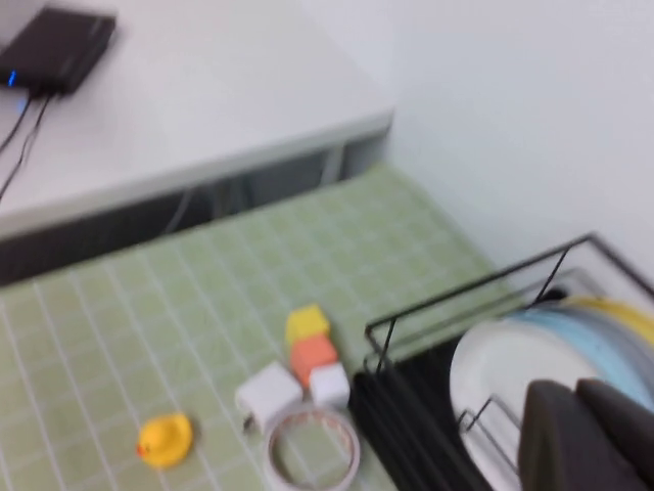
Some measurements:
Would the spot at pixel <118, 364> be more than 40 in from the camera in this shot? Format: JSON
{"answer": false}
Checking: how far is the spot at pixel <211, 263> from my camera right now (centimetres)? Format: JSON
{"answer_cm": 72.9}
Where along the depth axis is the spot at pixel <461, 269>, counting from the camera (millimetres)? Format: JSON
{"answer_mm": 742}
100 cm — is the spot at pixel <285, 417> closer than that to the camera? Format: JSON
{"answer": true}
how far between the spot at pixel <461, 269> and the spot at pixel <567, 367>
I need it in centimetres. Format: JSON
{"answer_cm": 24.1}
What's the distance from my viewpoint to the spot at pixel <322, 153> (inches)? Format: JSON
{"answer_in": 40.3}
